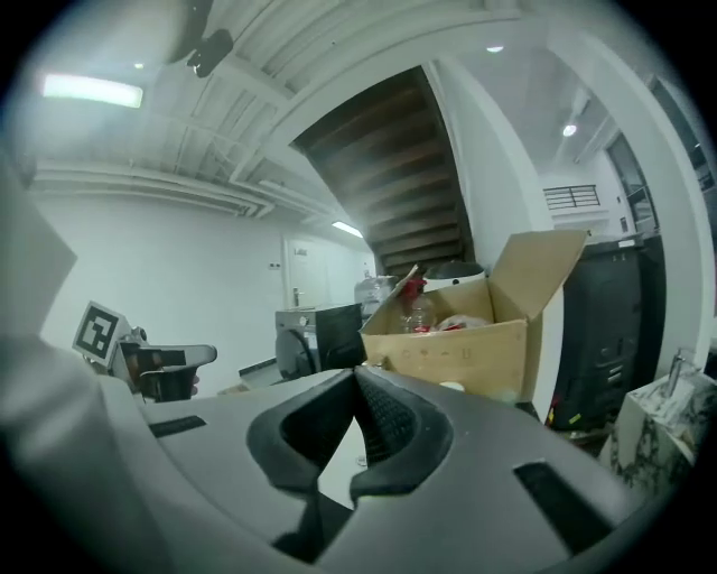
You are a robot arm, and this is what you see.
how far away is the open cardboard box at pixel x=469, y=338 from the camera in this shot
Use m. Leave out the unit. 0.39
how far away is point x=277, y=148 from the camera in this shot
Use m. Leave out the unit. 1.26
how far away is point x=342, y=262 from the camera in this shot
Use m. Leave out the unit. 3.99
how far away is point x=381, y=338 from the camera in this shot
Use m. Leave out the unit. 0.56
how far away is point x=469, y=176 from the camera in this shot
Use m. Leave out the unit. 1.27
how far away is point x=453, y=170 from the camera in this shot
Use m. Leave out the unit. 1.31
